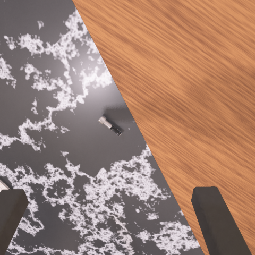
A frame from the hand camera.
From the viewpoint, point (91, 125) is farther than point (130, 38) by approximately 37 mm.
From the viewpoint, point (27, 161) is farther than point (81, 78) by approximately 51 mm.
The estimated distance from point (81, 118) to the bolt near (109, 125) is 29 mm.
